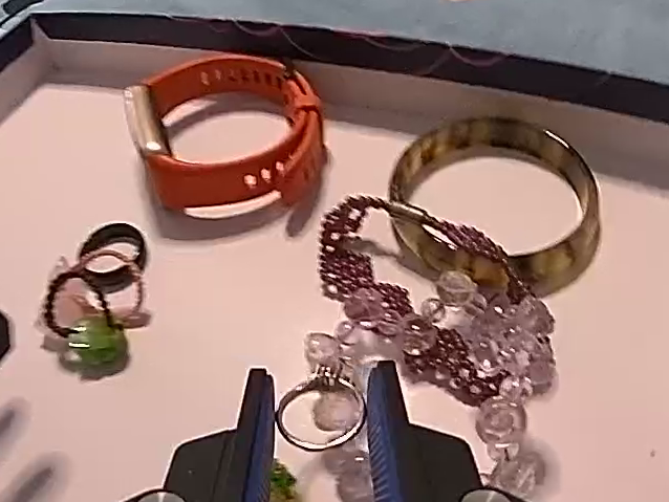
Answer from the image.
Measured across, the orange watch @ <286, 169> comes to 5.8 cm.
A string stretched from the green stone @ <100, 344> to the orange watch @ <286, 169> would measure 7.2 cm.
